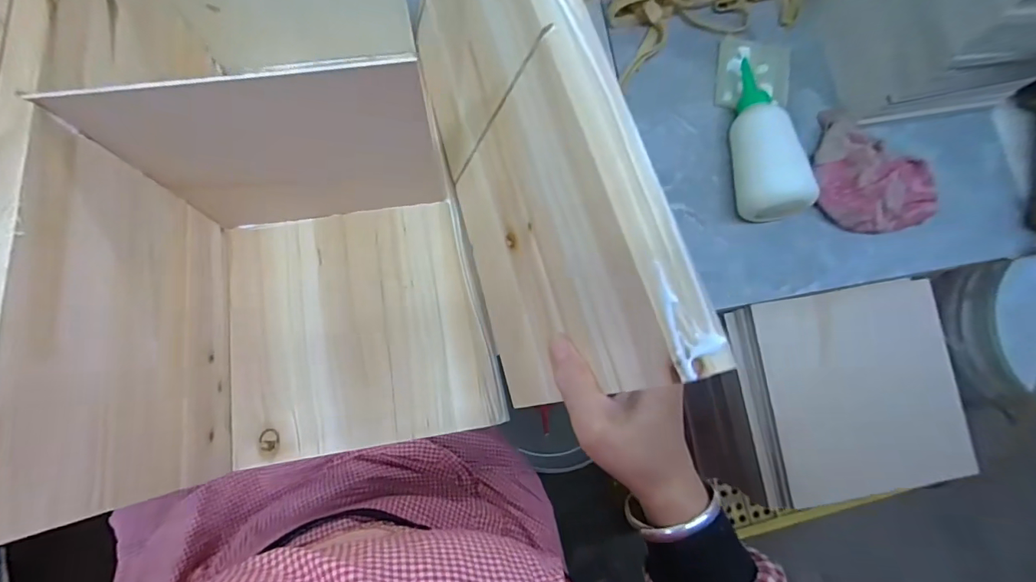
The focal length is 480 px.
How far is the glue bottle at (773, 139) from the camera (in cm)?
45.4
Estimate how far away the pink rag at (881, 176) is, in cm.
47.3
